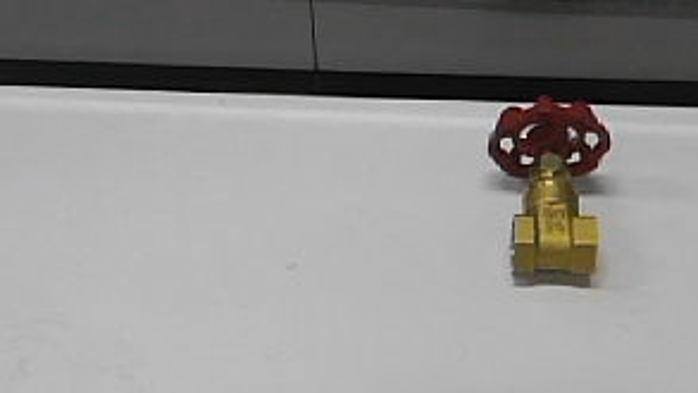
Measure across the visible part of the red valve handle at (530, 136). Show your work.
True size ≈ 5.1 cm
Endpoints: (488, 138), (607, 133)
Size in pixels = √((607 - 488)² + (138 - 133)²) = 119 px
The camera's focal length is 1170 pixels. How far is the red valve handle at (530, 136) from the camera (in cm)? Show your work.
Distance = focal length × true size / size in pixels = 1170 × 5.1 / 119 = 50.1 cm
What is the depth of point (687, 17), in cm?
53.6
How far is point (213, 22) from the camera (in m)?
0.534
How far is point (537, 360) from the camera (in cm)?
44.9
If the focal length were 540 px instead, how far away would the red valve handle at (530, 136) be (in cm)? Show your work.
Distance = focal length × true size / size in pixels = 540 × 5.1 / 119 = 23.1 cm
